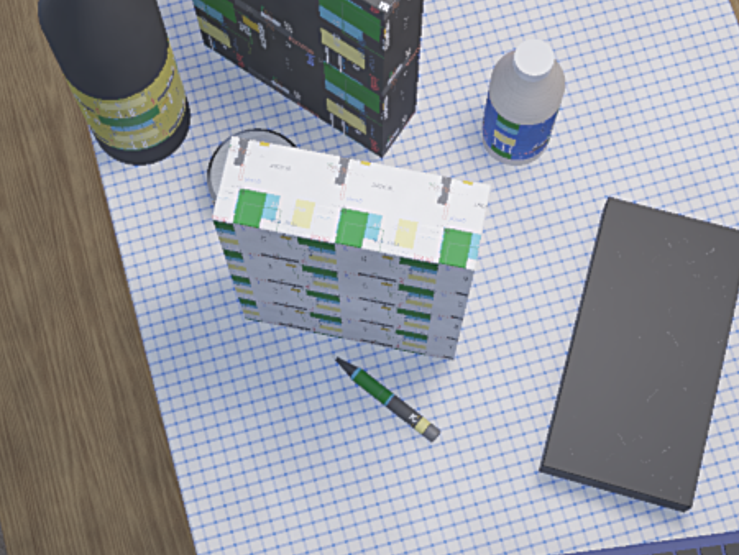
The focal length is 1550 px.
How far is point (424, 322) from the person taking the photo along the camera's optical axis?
1191mm

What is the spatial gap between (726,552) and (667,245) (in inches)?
9.79

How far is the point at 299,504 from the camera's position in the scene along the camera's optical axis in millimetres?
1269

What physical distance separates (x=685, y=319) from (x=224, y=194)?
1.422 ft

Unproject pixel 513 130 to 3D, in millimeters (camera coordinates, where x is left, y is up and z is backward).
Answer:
(-117, 119, -1265)

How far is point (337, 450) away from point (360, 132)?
0.27 metres

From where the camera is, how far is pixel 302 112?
1358 millimetres

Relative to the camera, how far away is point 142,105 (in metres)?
1.22

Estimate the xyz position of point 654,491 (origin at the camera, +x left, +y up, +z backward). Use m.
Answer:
(-0.223, -0.168, -1.237)

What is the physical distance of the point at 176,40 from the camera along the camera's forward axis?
1376 millimetres

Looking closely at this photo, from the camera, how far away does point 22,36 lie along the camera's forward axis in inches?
88.97

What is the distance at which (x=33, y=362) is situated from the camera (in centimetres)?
213.3

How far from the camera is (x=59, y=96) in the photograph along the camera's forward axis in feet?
7.33

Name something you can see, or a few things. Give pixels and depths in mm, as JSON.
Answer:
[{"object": "marker", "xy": [390, 399], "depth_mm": 1278}, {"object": "box", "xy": [348, 245], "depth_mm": 1029}]
